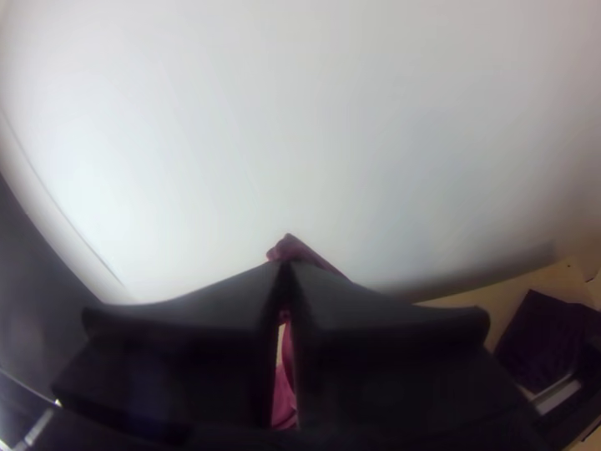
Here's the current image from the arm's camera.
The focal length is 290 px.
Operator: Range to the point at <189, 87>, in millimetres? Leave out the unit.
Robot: 472
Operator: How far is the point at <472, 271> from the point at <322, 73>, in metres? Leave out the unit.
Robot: 0.575
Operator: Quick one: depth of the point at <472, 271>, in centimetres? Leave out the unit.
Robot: 61.8
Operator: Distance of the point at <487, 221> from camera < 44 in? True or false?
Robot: True
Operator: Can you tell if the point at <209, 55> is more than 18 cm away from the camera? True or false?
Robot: True
